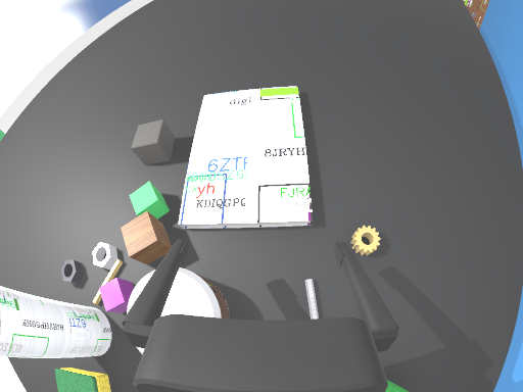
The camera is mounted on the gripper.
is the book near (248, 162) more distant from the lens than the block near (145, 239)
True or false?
True
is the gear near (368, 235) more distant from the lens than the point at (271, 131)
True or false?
False
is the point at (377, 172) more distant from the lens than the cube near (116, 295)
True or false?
True
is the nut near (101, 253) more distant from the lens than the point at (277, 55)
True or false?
False
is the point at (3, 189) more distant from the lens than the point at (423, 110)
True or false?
True
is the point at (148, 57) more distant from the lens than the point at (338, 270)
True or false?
True
